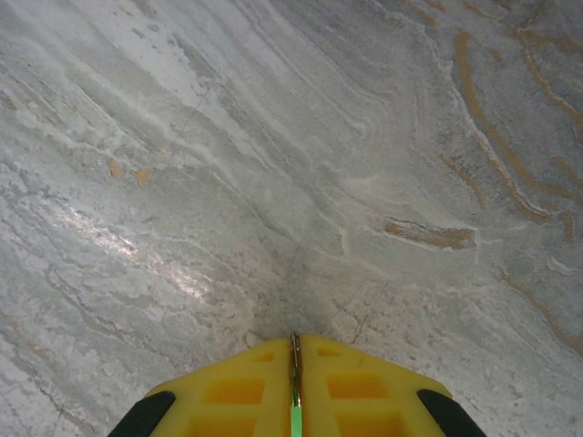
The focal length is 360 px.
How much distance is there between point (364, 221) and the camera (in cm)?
9.3

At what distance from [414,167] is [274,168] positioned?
0.04 m

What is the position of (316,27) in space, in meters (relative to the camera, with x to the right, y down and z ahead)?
(0.006, -0.046, 0.085)

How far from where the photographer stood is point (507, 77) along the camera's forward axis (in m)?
0.09

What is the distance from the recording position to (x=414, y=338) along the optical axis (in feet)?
0.32

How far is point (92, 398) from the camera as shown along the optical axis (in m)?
0.10

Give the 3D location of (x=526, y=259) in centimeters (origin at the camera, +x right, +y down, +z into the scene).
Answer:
(6.3, 1.1, 9.4)

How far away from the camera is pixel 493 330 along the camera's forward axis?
0.321 feet

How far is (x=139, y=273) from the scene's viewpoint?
0.10 meters

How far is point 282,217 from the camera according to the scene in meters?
0.09

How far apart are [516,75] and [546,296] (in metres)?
0.06

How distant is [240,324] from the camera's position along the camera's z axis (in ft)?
0.33

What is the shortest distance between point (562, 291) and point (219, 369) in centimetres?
9.2

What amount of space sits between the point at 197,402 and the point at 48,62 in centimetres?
8.9
